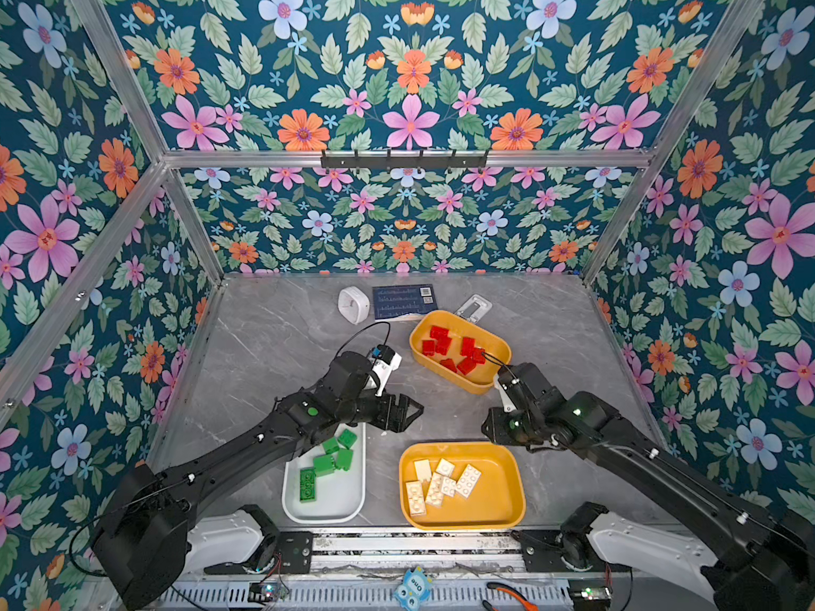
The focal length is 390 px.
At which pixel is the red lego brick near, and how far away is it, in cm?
(465, 365), 100.9 cm
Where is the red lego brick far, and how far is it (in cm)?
(440, 335), 105.2 cm
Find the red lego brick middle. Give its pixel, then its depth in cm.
(467, 344), 103.5 cm
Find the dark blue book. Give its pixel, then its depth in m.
(390, 303), 1.139 m
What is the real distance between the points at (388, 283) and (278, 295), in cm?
33.8
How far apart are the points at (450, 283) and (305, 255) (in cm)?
45.5
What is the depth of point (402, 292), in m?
1.17
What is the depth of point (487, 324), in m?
1.11
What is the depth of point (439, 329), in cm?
106.2
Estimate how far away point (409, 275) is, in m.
1.25
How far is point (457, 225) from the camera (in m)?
1.12
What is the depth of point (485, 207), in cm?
107.6
